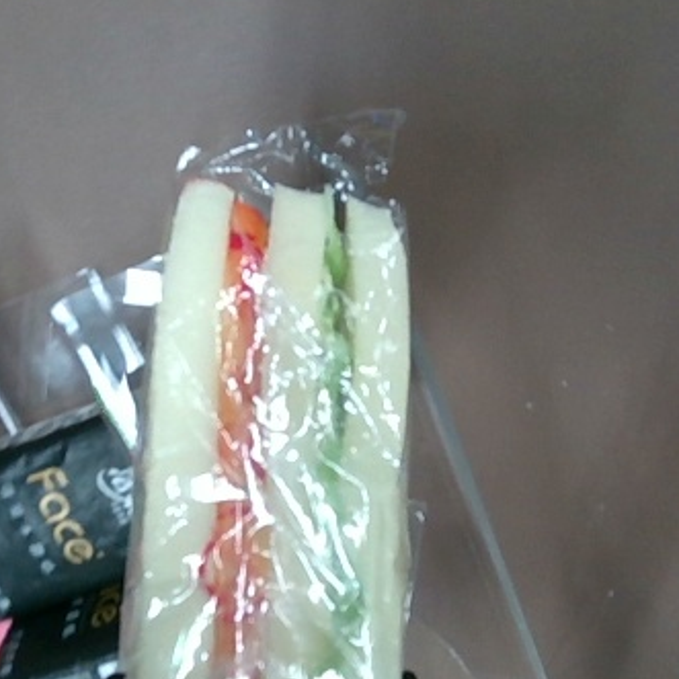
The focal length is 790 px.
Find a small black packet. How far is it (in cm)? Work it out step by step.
Location: (31, 509)
Edge pixels: (11, 439), (70, 597)
Apparent span = sqrt((70 - 11)**2 + (597 - 439)**2) = 169 px
Physical span ~ 5.3 cm
Distance = focal length * physical span / apparent span = 790 * 5.3 / 169 = 24.8 cm
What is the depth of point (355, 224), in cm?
15.0
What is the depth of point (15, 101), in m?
0.310
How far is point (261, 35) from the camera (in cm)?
30.2
